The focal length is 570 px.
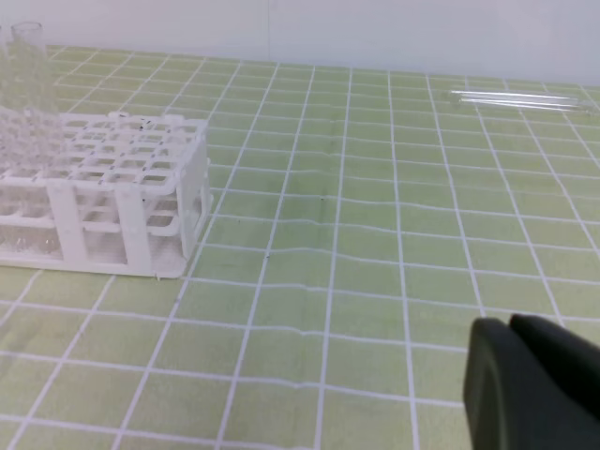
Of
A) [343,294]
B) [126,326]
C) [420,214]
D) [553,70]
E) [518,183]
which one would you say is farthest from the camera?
[553,70]

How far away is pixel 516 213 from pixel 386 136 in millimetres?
160

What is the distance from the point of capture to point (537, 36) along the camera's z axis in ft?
2.342

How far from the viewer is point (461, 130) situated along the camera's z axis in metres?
0.585

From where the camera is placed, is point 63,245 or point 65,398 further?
point 63,245

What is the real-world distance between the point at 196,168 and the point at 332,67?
1.368 feet

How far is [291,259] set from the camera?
0.388m

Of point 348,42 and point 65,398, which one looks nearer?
point 65,398

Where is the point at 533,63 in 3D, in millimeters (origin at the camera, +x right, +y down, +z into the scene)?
(310, -226, 731)

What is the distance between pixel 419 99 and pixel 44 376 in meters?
0.506

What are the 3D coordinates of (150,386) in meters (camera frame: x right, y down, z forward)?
(-0.071, 0.074, 0.292)

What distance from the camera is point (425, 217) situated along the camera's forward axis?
44.2 cm

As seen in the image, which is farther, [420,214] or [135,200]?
[420,214]

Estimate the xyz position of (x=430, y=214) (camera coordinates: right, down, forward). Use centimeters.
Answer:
(11.0, -2.1, 44.7)

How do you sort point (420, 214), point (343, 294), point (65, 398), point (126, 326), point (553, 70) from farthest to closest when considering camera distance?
1. point (553, 70)
2. point (420, 214)
3. point (343, 294)
4. point (126, 326)
5. point (65, 398)

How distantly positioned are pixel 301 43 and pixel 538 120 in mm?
314

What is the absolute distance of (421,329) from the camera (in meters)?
0.339

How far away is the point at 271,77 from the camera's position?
693mm

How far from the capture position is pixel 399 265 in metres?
0.389

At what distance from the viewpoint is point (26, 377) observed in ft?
0.961

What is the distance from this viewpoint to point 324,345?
32.3cm

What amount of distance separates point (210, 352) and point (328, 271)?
0.342 ft

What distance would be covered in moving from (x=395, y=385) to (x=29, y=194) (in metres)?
0.240
